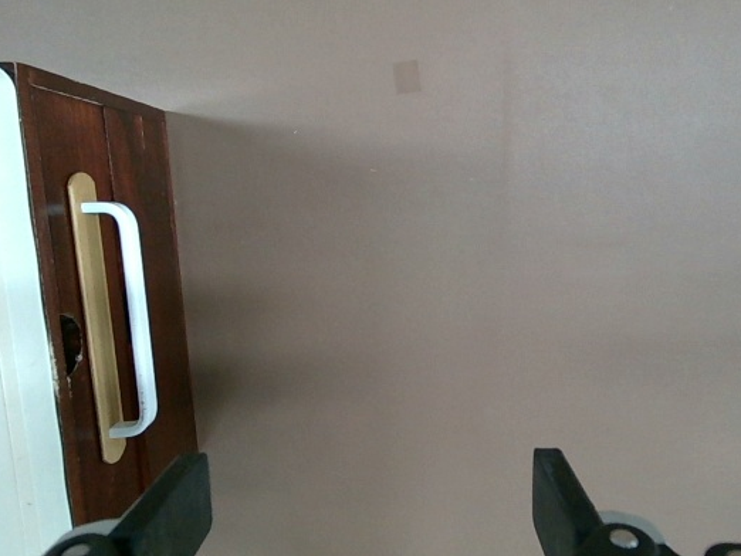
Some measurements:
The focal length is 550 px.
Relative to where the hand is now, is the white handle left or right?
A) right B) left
B)
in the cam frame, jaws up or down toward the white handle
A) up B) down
A)
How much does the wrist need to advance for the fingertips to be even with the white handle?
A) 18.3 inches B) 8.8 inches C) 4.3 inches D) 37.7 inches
B)
